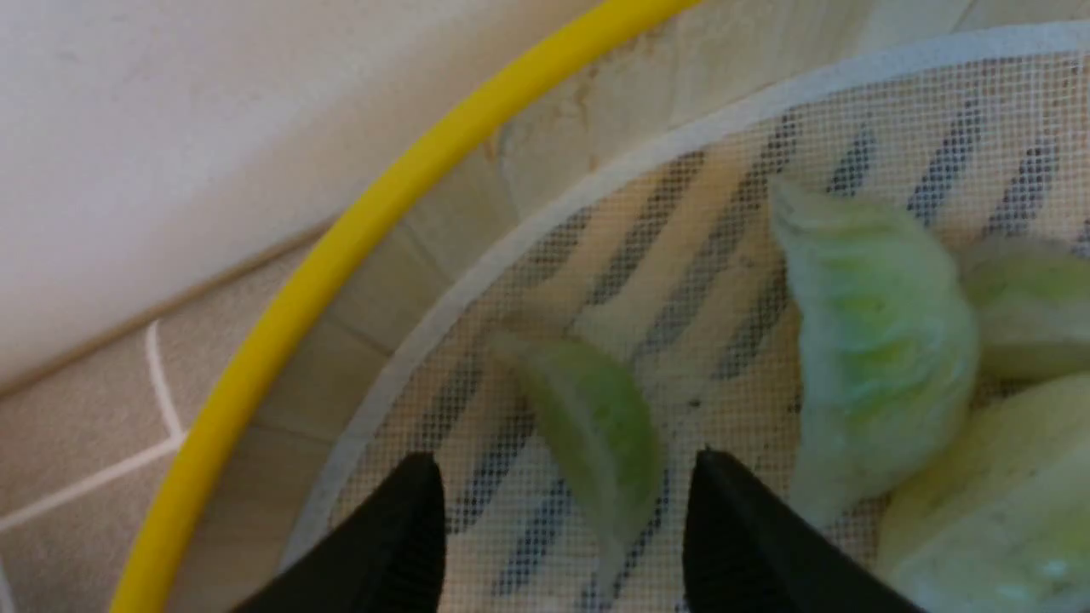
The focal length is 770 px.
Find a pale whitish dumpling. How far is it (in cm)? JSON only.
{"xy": [887, 335], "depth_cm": 11.0}
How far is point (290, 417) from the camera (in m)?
0.12
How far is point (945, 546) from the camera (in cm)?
11.0
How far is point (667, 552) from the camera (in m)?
0.13
